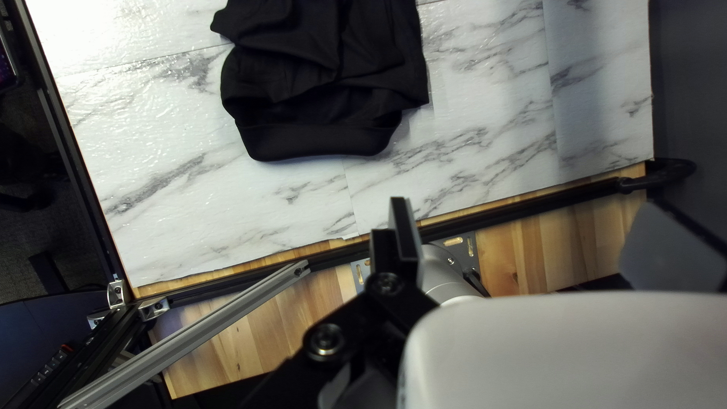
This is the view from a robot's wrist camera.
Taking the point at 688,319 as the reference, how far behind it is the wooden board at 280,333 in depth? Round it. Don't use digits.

Twenty inches.

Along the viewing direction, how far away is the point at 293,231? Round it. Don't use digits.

Twenty-one inches.

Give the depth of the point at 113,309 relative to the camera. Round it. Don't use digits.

Twenty inches.

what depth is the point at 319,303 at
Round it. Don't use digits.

Twenty-two inches.

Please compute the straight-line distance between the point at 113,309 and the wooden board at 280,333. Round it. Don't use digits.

Eight inches.

